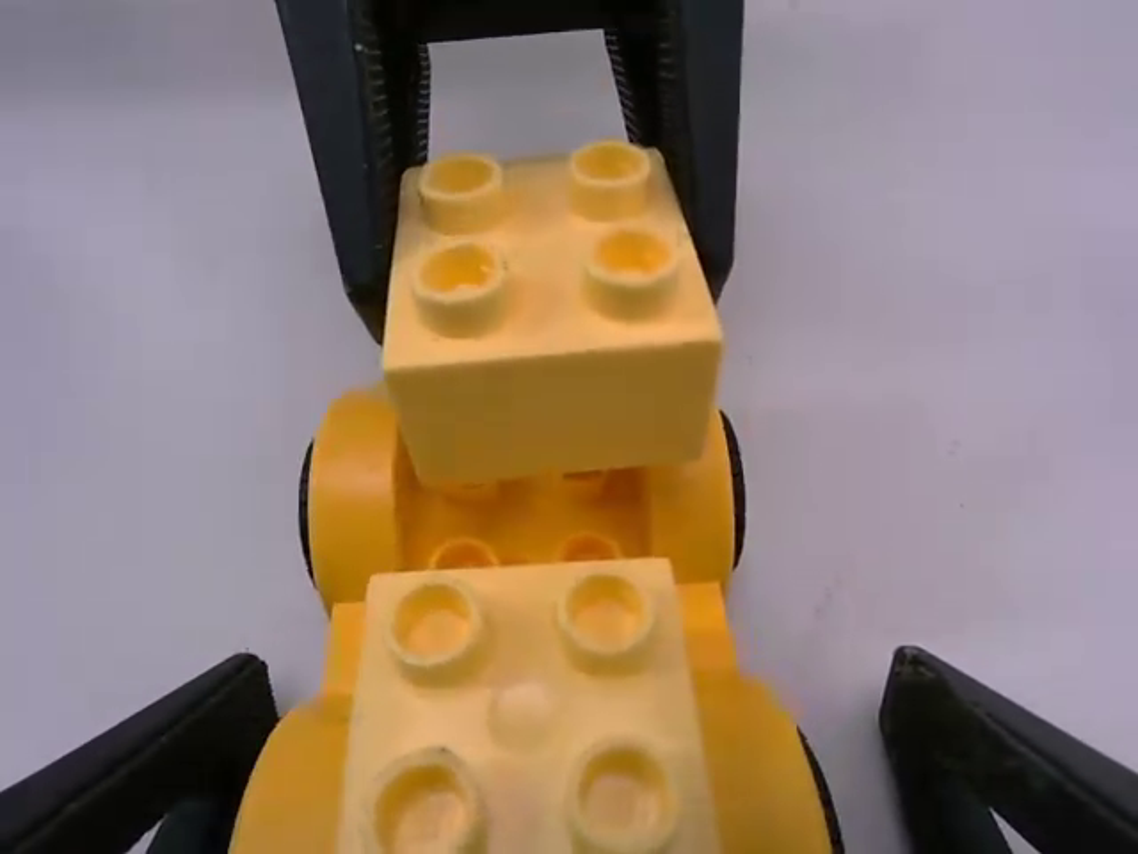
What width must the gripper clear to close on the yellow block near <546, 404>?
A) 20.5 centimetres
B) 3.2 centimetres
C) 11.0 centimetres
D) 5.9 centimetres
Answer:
B
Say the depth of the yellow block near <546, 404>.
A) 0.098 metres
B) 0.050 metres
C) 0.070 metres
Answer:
C
